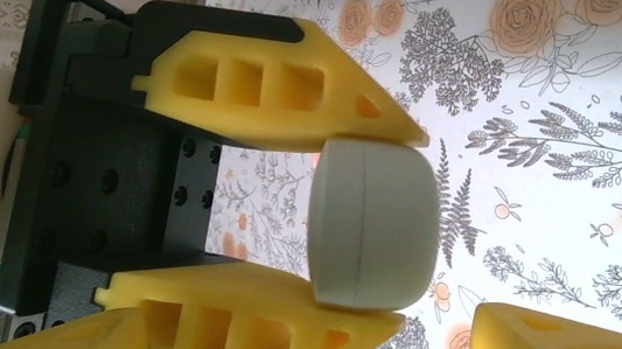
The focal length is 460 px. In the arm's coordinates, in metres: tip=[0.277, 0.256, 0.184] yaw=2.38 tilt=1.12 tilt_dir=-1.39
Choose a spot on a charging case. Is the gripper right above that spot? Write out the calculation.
Charging case: at (377, 224)
Going straight down, the gripper lands at: (310, 326)
Error right in the image ≈ 0.013 m
Error up in the image ≈ 0.021 m
Image right, in the arm's axes = (cos(yaw), sin(yaw)) = (cos(2.38), sin(2.38)) = (-0.724, 0.690)
Image up, in the arm's axes = (-sin(yaw), cos(yaw)) = (-0.690, -0.724)
Move = error right * image right + error up * image up = 0.013 * (-0.724, 0.690) + 0.021 * (-0.690, -0.724) = (-0.024, -0.006) m
Goal = tip + move = (0.277, 0.256) + (-0.024, -0.006) = (0.253, 0.250) m
Length of the move = sqrt((-0.024)^2 + (-0.006)^2) = 0.025 m
Lined up (within 0.02 m)? 0.025 >= 0.02, so no
